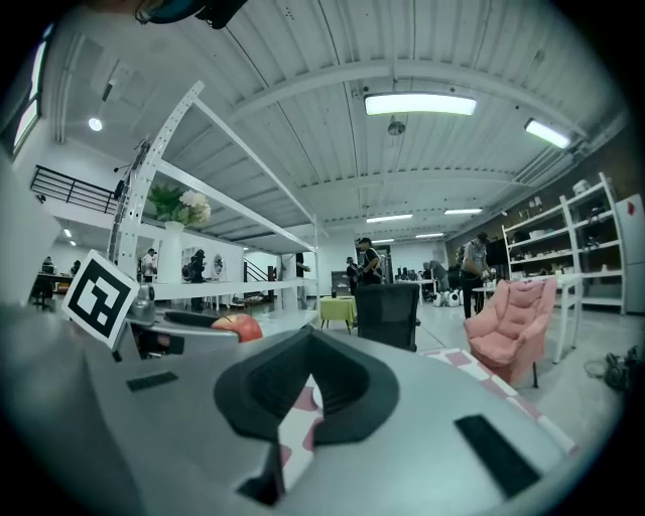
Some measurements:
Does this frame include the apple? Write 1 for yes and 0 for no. 1
